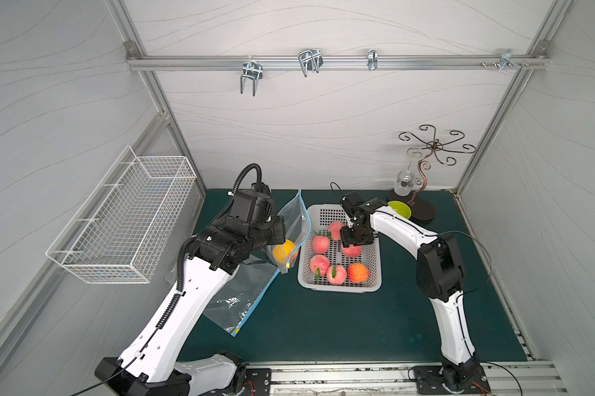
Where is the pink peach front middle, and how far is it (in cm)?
(337, 274), 89.1 cm
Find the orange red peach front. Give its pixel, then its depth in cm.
(358, 272), 90.3 cm
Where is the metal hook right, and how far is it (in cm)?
(506, 59), 78.0 cm
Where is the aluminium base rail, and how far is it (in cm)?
(362, 378), 76.5 cm
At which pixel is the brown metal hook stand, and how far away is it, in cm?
(420, 207), 114.9 cm
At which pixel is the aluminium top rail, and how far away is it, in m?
(483, 62), 0.801 m
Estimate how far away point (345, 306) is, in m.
0.903
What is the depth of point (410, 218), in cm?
108.5
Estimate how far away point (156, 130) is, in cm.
87.0
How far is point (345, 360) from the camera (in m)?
0.791
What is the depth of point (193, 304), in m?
0.415
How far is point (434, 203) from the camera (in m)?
1.184
